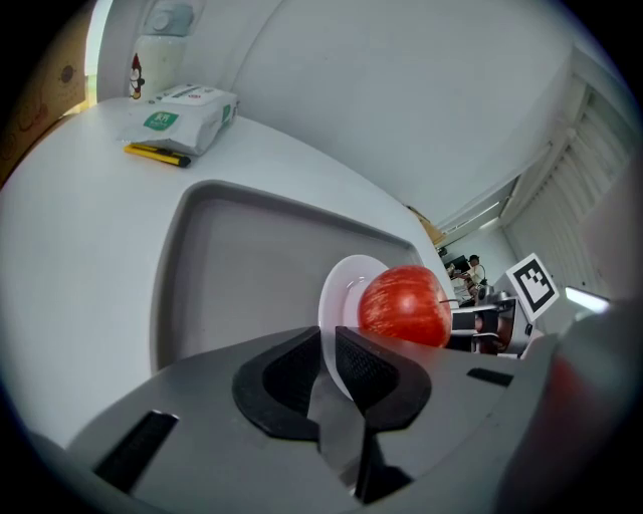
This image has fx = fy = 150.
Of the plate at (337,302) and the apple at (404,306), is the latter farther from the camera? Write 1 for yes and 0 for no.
0
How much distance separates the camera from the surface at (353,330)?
The distance between the lens and the surface at (353,330) is 98 mm.
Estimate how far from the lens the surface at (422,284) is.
From where the picture was taken, the surface at (422,284) is about 109 mm away.
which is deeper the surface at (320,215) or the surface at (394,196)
For the surface at (320,215) versus the surface at (394,196), the deeper object is the surface at (394,196).
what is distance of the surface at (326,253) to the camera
The scene depth at the surface at (326,253) is 159 mm.
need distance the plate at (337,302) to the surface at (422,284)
A string stretched from the plate at (337,302) to the surface at (422,284) would measure 74 mm.
